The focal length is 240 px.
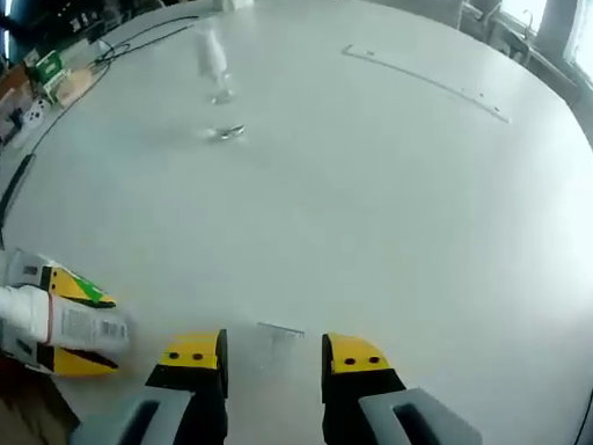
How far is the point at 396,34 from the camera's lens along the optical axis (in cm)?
39.8

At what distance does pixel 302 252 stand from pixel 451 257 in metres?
0.115

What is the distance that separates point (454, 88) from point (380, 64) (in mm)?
126

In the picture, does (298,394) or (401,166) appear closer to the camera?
(298,394)

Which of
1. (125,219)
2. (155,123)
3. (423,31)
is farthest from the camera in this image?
(423,31)

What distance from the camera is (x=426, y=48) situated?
1.201 ft

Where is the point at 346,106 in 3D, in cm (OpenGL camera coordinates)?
(5.7, 12.8, -24.7)

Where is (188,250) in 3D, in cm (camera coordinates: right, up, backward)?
(-8.0, -2.1, -16.9)

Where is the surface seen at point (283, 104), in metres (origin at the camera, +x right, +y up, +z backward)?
(-0.013, 0.130, -0.249)

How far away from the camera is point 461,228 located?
17.2 cm

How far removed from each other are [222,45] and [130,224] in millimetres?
387

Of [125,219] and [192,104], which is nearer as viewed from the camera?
[125,219]

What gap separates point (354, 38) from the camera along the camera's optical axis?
1.190 ft

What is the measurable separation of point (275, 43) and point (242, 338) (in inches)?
17.52

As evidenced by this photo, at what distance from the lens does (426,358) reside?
0.128 metres

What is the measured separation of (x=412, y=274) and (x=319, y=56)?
1.103 feet

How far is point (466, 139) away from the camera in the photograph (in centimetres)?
22.5

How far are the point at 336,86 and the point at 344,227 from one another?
0.196 m

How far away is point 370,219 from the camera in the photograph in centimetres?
17.9

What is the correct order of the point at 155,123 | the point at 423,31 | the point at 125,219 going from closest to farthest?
the point at 125,219, the point at 155,123, the point at 423,31

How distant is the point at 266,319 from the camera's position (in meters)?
0.146

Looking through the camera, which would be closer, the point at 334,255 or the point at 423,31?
the point at 334,255

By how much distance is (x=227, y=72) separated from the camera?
0.983 ft
